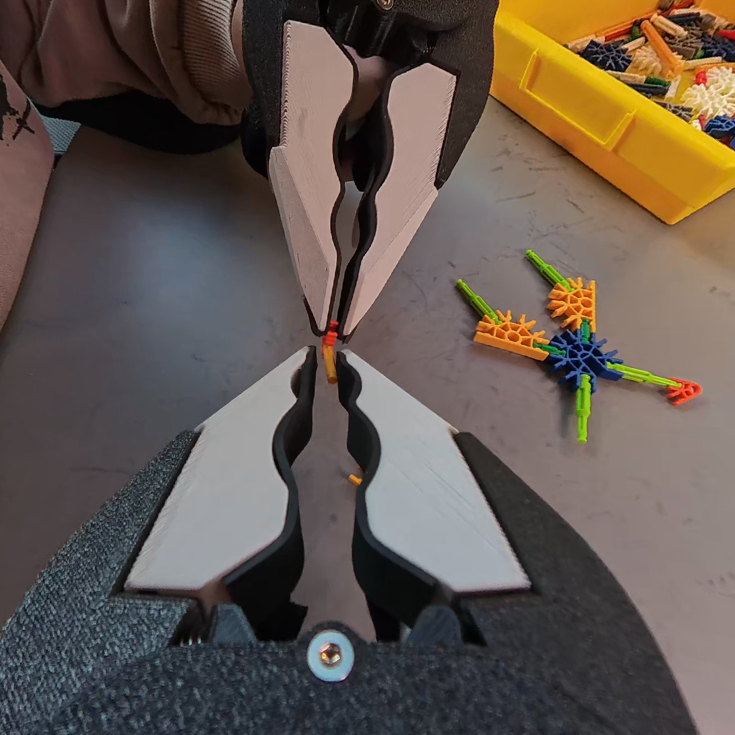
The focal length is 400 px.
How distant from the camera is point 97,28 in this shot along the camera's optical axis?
24.2 centimetres

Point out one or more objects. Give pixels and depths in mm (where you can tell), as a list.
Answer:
- orange rod [331, 366]
- red connector [331, 332]: 156 mm

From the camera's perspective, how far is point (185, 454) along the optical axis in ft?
0.28

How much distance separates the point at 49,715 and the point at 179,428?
15.0cm

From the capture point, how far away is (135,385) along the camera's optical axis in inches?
7.53

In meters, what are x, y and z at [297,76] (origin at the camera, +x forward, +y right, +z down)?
(0.142, -0.025, -0.096)

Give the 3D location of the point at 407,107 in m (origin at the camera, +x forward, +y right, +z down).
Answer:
(0.154, 0.013, -0.092)

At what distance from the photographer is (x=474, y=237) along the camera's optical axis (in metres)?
0.27

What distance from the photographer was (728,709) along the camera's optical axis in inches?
6.05

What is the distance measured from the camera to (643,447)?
0.20 m

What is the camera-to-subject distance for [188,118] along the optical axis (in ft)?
0.89

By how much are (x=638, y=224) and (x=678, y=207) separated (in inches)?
0.79

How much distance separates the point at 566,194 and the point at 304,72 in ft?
0.71

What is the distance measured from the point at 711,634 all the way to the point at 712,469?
73mm

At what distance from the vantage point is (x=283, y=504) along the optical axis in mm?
74
